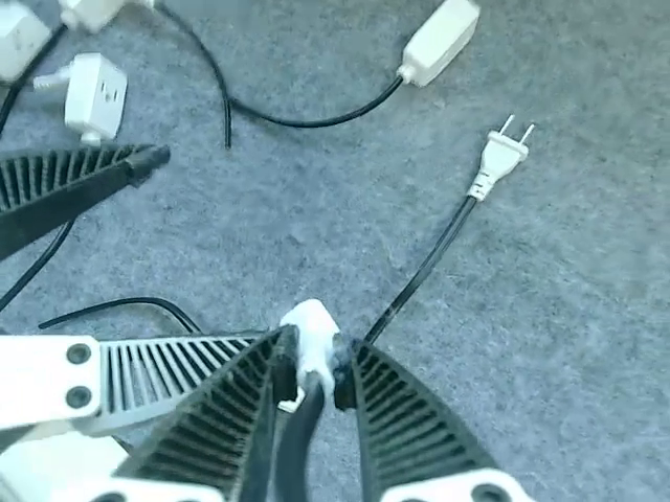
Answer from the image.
Which is the more faraway one, the surface at (289,368) or the surface at (376,459)?
Answer:
The surface at (289,368).
Which is the more faraway one, the surface at (541,75) or the surface at (531,398)?
Answer:
The surface at (541,75).
Which is the more faraway one, the surface at (61,169) or the surface at (371,439)?
Answer:
The surface at (61,169).
Find the depth of the surface at (436,455).
Answer:
Approximately 8.3 centimetres.
how far is the surface at (61,169) from the surface at (541,75) in real life
Answer:
I get 25.8 centimetres.
